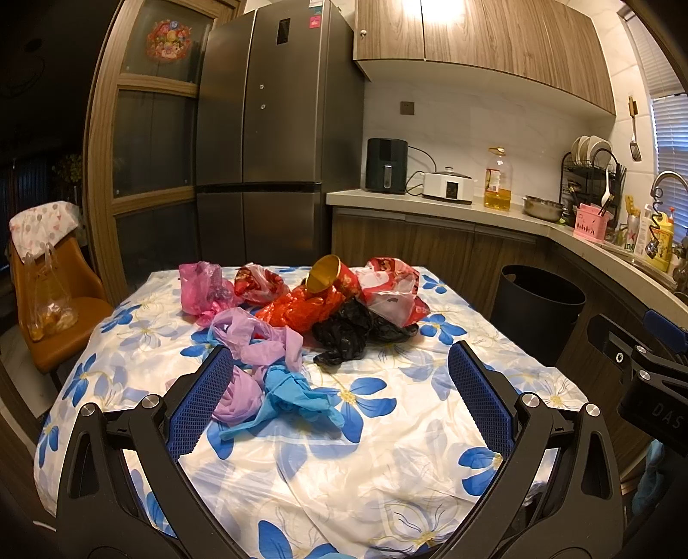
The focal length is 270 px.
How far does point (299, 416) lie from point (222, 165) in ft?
3.876

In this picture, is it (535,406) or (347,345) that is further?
(347,345)

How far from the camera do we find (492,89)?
1.050 m

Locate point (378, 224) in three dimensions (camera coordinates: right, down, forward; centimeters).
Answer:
(15.5, -20.8, 108.3)

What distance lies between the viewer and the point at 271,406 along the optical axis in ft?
0.756

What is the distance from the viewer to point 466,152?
4.277 feet

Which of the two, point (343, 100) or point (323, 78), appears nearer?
point (323, 78)

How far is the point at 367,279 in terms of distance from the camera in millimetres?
371

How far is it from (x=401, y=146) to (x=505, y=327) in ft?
3.693

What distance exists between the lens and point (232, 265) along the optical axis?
1.253 metres

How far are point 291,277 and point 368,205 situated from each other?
0.588 m

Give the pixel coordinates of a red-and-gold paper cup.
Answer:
(333, 275)

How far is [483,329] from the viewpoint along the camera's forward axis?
0.429 m

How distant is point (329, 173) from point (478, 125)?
98.1cm

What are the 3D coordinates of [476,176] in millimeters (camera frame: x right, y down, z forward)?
(803, -581, 1329)

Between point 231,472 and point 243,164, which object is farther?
point 243,164

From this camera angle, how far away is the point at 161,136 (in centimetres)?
95.9

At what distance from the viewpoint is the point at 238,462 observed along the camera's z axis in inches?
6.93
